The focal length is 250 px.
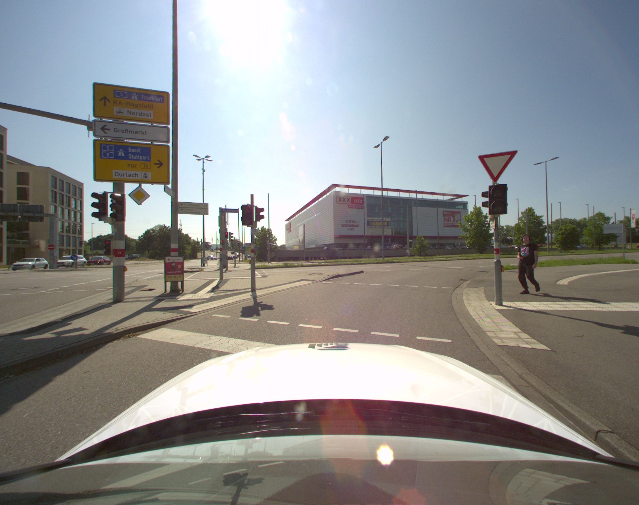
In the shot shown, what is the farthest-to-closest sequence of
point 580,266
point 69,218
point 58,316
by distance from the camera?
point 69,218 → point 580,266 → point 58,316

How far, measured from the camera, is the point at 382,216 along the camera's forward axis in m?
24.9

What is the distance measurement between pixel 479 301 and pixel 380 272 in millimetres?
7422

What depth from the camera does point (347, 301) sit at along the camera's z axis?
23.1 ft

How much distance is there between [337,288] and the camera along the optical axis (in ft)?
30.8

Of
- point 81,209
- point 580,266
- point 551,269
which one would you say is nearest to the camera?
point 551,269

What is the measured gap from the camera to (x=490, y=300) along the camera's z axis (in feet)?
22.0

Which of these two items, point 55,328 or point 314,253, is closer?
point 55,328

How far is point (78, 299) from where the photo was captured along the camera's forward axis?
7995 millimetres

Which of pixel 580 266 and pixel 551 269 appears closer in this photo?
pixel 551 269

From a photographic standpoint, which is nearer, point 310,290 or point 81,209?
point 310,290

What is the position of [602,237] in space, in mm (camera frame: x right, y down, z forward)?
(72978, -3881, 62102)

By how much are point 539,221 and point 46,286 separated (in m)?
76.6

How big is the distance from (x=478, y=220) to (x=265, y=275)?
169ft

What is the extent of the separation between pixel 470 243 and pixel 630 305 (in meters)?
56.0

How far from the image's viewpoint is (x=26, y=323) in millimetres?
5317

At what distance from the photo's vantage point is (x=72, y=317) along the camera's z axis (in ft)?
18.9

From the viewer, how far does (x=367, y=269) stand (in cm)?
1635

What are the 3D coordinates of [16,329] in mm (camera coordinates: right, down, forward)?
(-5775, 1444, 4888)

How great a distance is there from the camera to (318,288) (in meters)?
9.47

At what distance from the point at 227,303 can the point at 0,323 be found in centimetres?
455

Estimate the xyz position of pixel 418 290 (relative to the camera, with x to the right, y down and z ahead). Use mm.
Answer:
(3539, 1344, 8724)

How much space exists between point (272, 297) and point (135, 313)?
3.45m
